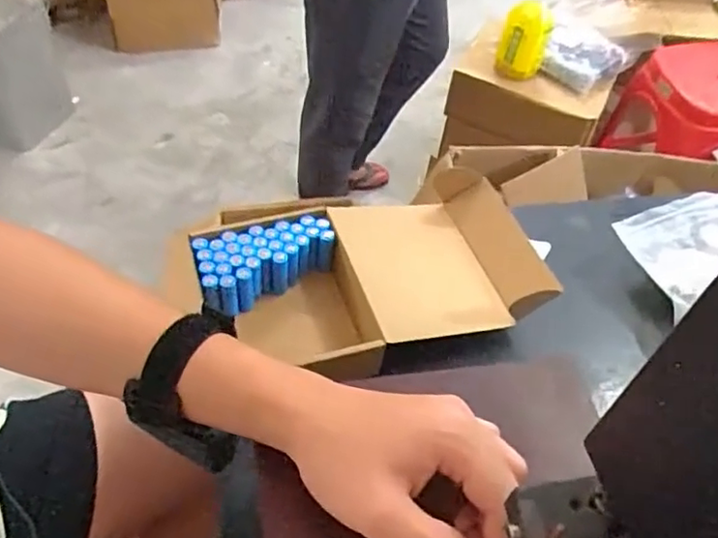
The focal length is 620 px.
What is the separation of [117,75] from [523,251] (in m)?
1.717

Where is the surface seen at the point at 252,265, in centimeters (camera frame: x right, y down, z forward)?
(-9.6, -0.3, 55.1)

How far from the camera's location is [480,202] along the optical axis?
0.634 m

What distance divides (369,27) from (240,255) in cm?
63.5

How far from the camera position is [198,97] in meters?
1.924

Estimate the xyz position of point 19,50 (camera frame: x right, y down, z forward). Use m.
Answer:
(-0.879, -0.565, 1.594)

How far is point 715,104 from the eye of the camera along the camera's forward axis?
1419mm

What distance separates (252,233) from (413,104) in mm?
1343

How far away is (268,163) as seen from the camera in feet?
5.890

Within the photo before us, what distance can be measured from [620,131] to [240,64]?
119.5 centimetres

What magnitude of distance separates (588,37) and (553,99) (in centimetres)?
22.1

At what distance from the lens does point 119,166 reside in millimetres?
1729

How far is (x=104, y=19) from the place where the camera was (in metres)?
2.075

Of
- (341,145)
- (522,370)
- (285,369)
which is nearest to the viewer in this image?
(285,369)

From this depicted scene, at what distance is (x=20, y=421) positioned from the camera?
1.886ft

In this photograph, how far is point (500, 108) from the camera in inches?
58.77

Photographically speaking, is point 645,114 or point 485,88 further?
point 645,114

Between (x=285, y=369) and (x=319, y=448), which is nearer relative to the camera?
(x=319, y=448)

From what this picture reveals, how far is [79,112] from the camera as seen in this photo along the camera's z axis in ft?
5.605

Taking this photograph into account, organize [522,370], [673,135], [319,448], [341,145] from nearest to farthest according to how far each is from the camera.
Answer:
[319,448]
[522,370]
[341,145]
[673,135]

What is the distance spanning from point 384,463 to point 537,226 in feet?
1.581

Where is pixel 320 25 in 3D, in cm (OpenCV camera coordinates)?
(-6.6, -42.2, 106.7)

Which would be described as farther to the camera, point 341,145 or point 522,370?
point 341,145
